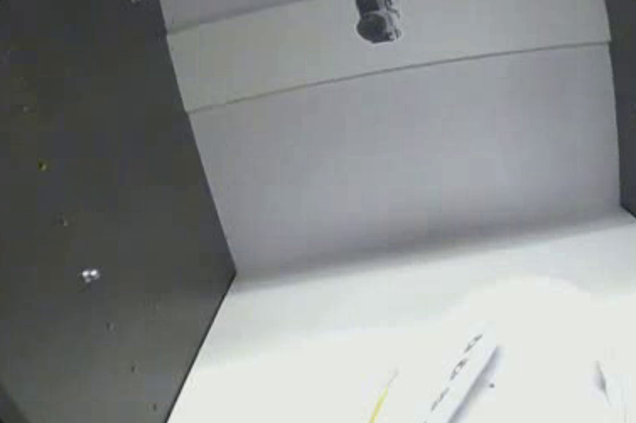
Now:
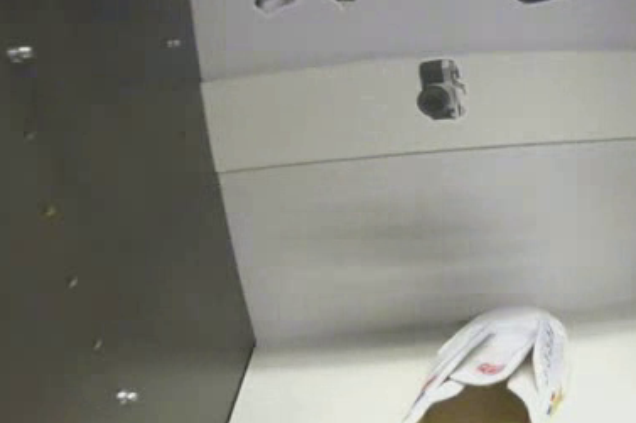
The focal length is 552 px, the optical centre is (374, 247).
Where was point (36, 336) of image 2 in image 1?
[13, 202]
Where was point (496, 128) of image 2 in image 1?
[434, 46]
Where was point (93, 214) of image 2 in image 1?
[67, 121]
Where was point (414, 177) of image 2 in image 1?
[364, 98]
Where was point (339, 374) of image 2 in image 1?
[313, 287]
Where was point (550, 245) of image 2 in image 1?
[503, 154]
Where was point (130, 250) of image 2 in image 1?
[102, 156]
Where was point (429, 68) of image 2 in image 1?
out of view
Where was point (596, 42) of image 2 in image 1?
out of view
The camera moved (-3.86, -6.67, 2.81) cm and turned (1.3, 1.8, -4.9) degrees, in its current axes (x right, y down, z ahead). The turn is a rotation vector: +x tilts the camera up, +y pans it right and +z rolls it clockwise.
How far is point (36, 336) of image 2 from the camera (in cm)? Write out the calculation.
In image 1: (13, 202)
Lens distortion: too large to triangulate
Estimated depth ≈ 16.7 cm
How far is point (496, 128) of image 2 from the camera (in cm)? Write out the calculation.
In image 1: (434, 46)
Lens distortion: too large to triangulate
Estimated depth ≈ 37.4 cm
